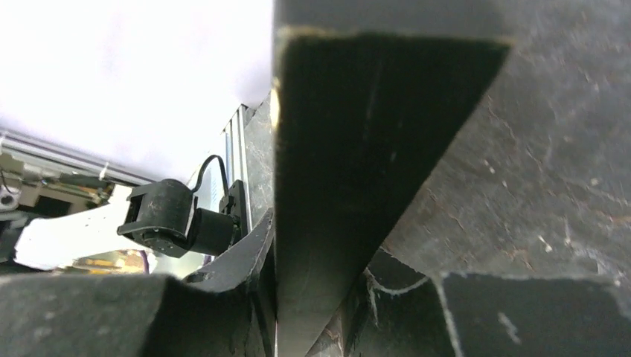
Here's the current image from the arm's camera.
Between the point at (233, 25) and the point at (196, 143), the nearer to the camera turns out to be the point at (233, 25).
Between the point at (122, 142) and the point at (498, 152), the nearer to the camera turns out to be the point at (498, 152).
Between the point at (533, 21) and the point at (95, 95), the nearer to the camera turns out to be the point at (533, 21).
